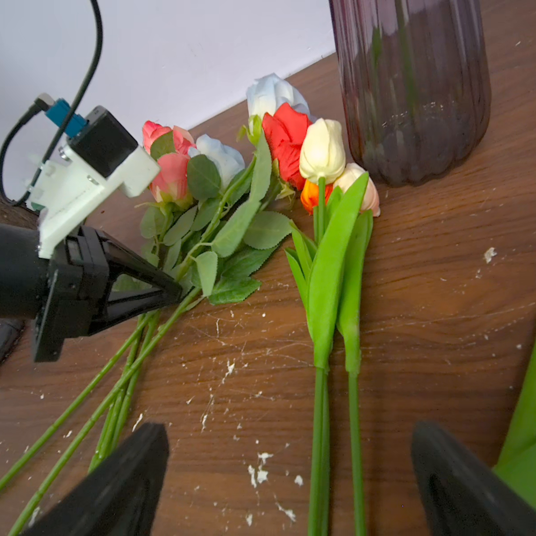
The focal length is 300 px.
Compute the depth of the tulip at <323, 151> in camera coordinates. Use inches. 8.6in
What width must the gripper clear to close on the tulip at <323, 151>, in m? 0.031m
